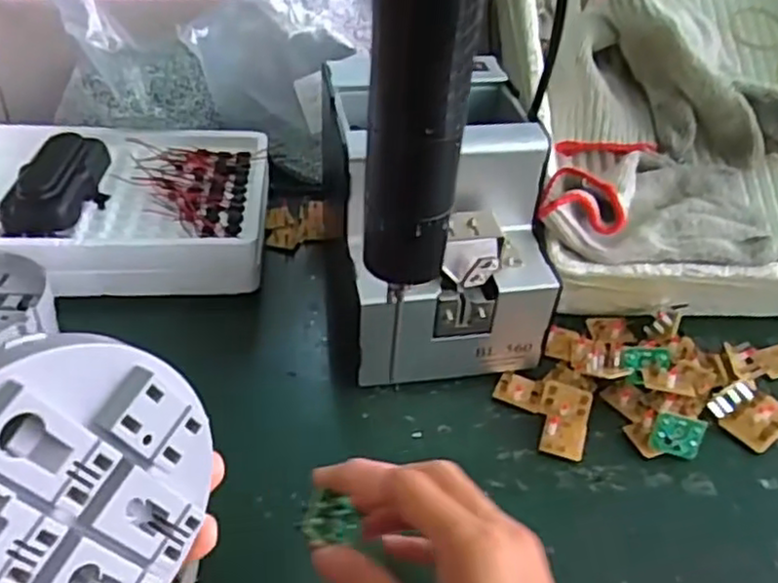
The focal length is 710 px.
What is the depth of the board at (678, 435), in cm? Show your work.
Edges: (651, 427), (702, 441)
True size ≈ 3.2 cm
Apparent size = √((702 − 651)² + (441 − 427)²) = 53 px
Distance from the camera = focal length × true size ÷ apparent size = 710 × 3.2 ÷ 53 = 42.9 cm
